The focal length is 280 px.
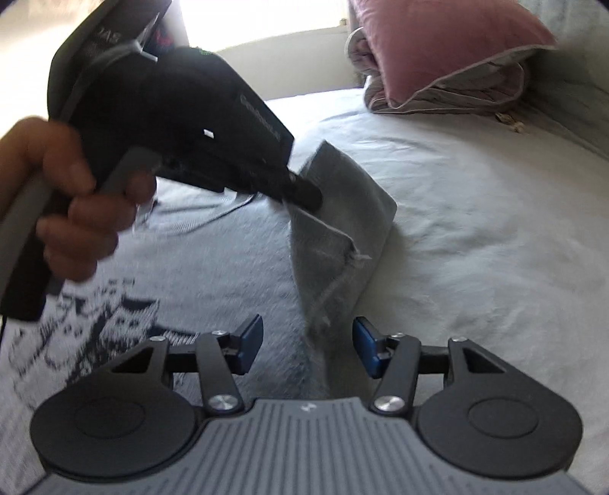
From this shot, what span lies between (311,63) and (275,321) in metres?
2.225

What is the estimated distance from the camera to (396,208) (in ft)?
0.797

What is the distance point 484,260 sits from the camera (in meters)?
0.193

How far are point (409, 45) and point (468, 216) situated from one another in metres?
0.414

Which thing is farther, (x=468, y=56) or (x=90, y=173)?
(x=468, y=56)

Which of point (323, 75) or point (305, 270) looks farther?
point (323, 75)

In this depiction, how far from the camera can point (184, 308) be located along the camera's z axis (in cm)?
19.3

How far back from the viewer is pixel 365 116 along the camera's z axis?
2.016 ft

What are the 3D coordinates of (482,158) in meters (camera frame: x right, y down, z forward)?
(0.244, -0.133, 0.330)

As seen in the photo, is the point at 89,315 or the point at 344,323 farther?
the point at 89,315

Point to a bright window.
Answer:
(259, 19)

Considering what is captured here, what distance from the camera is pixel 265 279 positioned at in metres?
0.210

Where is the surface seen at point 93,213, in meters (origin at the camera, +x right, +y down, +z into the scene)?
(-0.094, -0.017, 0.096)

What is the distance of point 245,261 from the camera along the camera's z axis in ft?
0.752

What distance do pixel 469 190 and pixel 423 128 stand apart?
10.96 inches

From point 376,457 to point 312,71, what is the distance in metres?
2.315

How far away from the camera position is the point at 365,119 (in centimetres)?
59.0

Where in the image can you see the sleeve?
[342,236]

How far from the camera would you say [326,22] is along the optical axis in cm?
169.0
